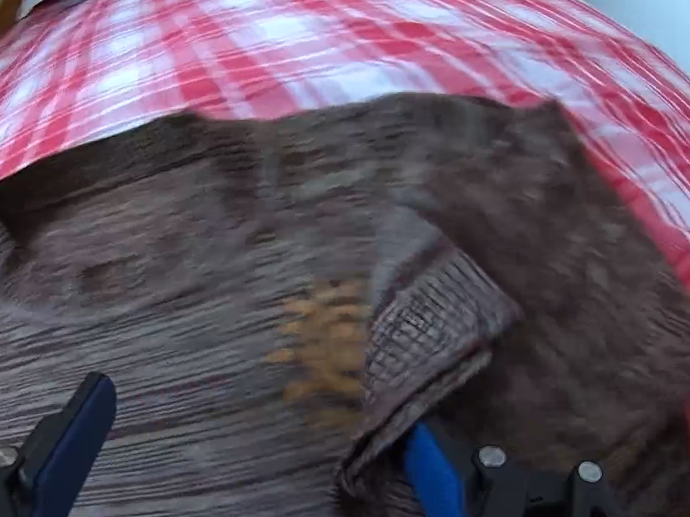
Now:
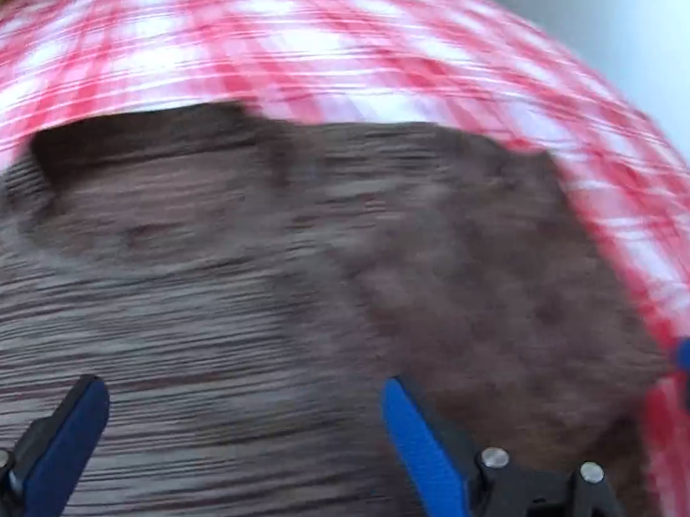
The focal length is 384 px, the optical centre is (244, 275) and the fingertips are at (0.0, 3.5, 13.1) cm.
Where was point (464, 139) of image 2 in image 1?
[447, 106]
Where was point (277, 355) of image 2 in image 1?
[240, 393]
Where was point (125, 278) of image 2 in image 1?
[84, 323]
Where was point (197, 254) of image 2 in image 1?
[152, 288]
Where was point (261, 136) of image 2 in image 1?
[210, 147]
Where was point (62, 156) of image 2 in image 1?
[19, 203]
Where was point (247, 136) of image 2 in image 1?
[196, 149]
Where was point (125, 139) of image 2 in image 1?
[77, 174]
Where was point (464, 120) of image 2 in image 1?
[451, 82]
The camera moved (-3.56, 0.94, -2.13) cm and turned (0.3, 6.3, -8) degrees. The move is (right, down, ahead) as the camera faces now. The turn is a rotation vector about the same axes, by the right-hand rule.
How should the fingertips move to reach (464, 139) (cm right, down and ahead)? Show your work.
In image 1: (447, 106)
Lens distortion: too large to triangulate
Depth ≈ 19.9 cm
Right of the camera ≈ 13.6 cm
Down from the camera ≈ -8.4 cm
From the fingertips = (right, down, depth) − fingertips = (13.6, -8.4, 19.9) − (0.0, 3.5, 13.1) = (13.6, -11.9, 6.8) cm
Would the fingertips close on that exact spot? no
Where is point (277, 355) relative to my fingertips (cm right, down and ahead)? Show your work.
In image 1: (240, 393)
Lens distortion: small
Corrected for the turn = (240, 393) rotated by (-0.3, -6.3, 8) degrees = (181, 392)
Parallax in x = 181 − 277 = -96 px
Pixels from centre = 181 − 244 = -63 px
Depth = (focal length × move right − pixels from centre × move ahead) / parallax = (384 × (-3.56) − (-63) × (-2.13)) / (-96) = (-1367.04 − 134.19) / (-96) = -1501.23 / (-96) = 15.6 cm
Right of the camera = (x − centre x) × depth / focal length = (277 − 244) × 15.6 / 384 = 1.3 cm
Down from the camera = (y − centre y) × depth / focal length = (355 − 275) × 15.6 / 384 = 3.2 cm
From the fingertips = (right, down, depth) − fingertips = (1.3, 3.2, 15.6) − (0.0, 3.5, 13.1) = (1.3, -0.3, 2.5) cm
Would the fingertips close on that exact spot? no
